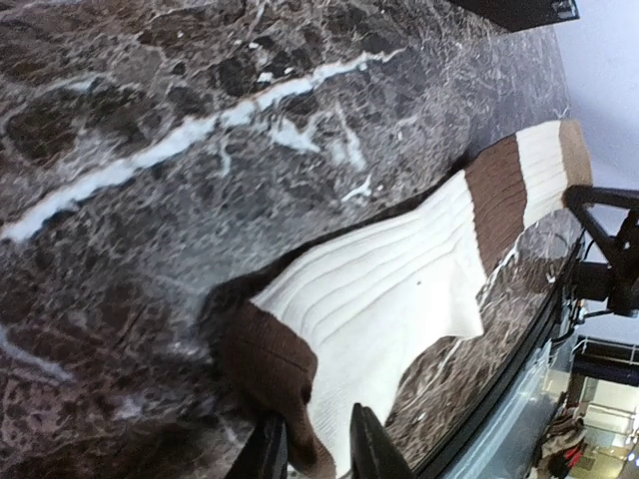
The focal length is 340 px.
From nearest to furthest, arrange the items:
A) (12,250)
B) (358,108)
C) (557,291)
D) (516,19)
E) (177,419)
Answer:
(12,250) → (177,419) → (358,108) → (516,19) → (557,291)

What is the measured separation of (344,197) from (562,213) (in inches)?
16.68

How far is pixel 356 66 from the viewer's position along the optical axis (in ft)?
0.420

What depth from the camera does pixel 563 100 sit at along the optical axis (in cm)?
42.1

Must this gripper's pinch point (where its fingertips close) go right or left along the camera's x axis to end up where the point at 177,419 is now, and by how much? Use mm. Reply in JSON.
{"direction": "left", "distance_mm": 44}

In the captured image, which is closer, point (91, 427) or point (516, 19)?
point (91, 427)

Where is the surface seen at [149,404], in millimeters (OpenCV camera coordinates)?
(-48, 48, 86)

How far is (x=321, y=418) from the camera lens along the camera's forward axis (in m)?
0.117

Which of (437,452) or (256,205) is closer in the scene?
(256,205)

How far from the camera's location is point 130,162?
0.080 m

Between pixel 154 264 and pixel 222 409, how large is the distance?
2.06 inches

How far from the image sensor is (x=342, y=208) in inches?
5.01

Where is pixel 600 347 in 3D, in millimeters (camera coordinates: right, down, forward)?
(671, 248, 571)

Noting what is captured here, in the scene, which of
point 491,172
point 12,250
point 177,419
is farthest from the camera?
point 491,172

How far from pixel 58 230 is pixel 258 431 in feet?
0.229

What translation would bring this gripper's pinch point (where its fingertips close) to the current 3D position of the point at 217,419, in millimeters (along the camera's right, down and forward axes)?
(-33, 7, 9)

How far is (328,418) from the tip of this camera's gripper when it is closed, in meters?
0.033

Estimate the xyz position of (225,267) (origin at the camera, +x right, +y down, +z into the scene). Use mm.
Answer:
(-26, 8, 100)

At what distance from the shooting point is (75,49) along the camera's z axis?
66mm

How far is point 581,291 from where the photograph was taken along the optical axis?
0.417 m

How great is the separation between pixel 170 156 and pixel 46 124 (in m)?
0.036

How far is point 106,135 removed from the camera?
7.5 centimetres

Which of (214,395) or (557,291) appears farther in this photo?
(557,291)

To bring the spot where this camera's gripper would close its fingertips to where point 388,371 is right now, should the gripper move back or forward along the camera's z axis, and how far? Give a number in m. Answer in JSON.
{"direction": "forward", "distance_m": 0.049}

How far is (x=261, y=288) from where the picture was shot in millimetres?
108

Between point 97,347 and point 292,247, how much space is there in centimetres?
6.8
